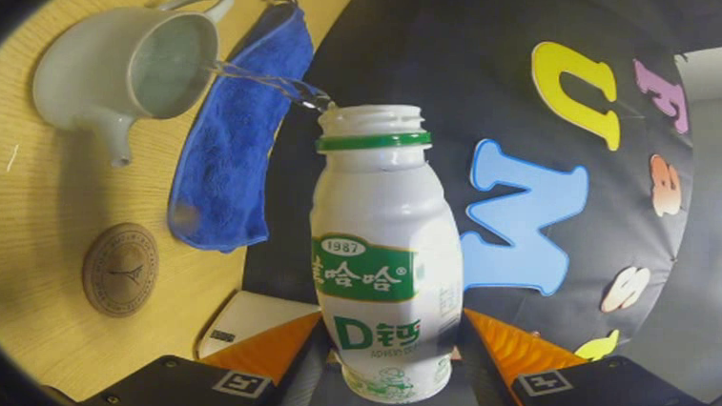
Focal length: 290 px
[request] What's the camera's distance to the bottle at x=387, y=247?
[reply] 9.3 centimeters
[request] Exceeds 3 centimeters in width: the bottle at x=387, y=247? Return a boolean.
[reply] true
